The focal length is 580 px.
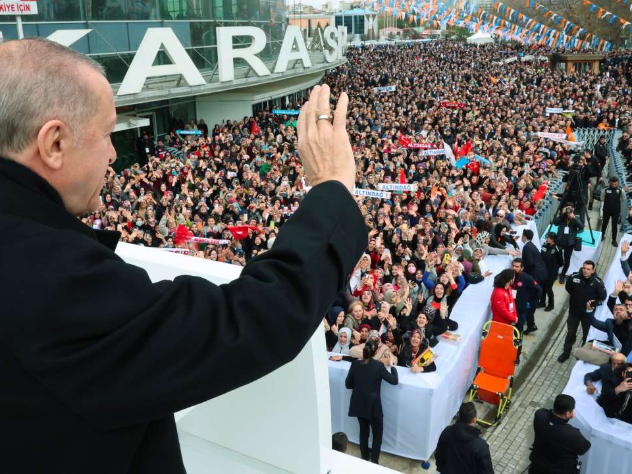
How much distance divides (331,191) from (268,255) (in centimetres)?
17

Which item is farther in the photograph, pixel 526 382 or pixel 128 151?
pixel 128 151

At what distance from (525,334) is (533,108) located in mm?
16005

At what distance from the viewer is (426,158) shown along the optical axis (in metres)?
16.4

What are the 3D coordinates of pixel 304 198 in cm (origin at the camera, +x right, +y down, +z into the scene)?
(-2, -6, 91)

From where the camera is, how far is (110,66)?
18.8 metres

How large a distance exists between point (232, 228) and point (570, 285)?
5687 millimetres

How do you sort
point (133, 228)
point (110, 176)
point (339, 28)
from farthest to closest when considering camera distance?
point (339, 28)
point (110, 176)
point (133, 228)

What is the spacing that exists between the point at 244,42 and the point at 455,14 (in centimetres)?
3677

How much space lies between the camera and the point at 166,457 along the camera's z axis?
96 centimetres

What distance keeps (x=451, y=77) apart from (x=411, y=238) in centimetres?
2944

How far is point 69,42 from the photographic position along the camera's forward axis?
15199mm

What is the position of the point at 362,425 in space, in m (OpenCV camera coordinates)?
(0.53, 2.15, 6.57)

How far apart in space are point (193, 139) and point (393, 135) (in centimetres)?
740

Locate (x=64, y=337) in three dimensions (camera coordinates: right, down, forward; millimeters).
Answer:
(-313, 125, 713)

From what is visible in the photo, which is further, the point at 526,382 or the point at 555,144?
the point at 555,144

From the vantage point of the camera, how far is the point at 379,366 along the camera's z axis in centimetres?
631

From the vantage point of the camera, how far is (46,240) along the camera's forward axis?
2.46 ft

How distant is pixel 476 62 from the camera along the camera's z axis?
45445 mm

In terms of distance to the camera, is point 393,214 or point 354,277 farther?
point 393,214

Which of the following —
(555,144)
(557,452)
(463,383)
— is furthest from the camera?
(555,144)

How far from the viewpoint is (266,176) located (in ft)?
49.1

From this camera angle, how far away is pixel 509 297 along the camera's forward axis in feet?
26.1
